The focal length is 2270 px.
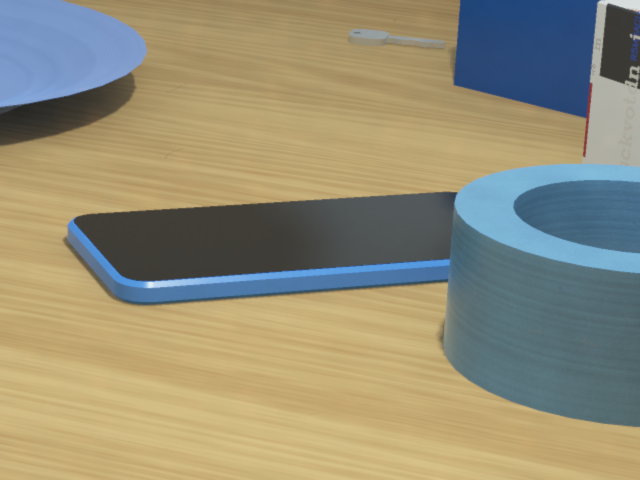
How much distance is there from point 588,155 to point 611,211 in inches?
5.64

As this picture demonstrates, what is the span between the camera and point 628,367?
2.194 ft

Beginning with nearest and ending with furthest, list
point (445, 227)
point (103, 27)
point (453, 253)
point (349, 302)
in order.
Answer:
point (453, 253) < point (349, 302) < point (445, 227) < point (103, 27)

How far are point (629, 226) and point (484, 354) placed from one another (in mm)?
89

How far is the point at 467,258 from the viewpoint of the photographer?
69.6 cm

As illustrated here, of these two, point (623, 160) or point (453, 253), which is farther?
point (623, 160)

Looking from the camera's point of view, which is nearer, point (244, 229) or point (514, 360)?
point (514, 360)

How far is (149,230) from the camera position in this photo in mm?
798

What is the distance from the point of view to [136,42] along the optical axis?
3.313 feet

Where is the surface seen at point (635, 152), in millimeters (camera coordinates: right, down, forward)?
(121, -34, 871)

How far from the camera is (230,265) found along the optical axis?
30.19 inches

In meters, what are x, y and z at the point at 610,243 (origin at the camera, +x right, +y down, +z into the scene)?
(0.097, 0.001, 0.755)

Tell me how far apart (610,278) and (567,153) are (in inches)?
11.67

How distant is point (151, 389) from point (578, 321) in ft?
0.422

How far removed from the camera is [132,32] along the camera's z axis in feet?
3.368

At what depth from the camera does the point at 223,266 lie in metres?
0.766

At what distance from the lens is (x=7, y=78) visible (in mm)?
1002

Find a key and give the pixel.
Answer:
(386, 38)
